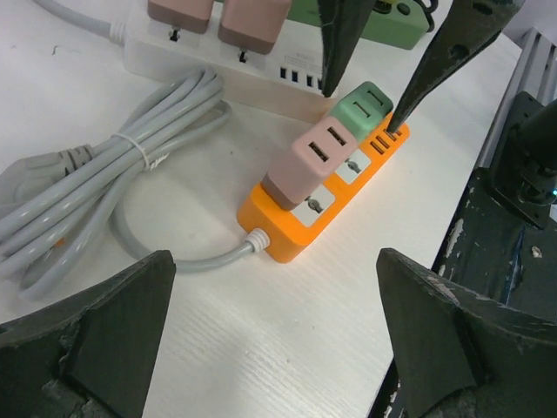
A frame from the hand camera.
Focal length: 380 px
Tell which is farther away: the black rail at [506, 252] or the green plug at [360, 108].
black rail
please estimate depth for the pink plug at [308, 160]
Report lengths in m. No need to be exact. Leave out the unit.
0.19
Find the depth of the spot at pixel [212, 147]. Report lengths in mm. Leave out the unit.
266
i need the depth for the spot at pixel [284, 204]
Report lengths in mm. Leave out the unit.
221
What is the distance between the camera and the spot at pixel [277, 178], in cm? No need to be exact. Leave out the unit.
21
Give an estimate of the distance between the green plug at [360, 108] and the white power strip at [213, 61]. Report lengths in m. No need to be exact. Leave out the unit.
0.11
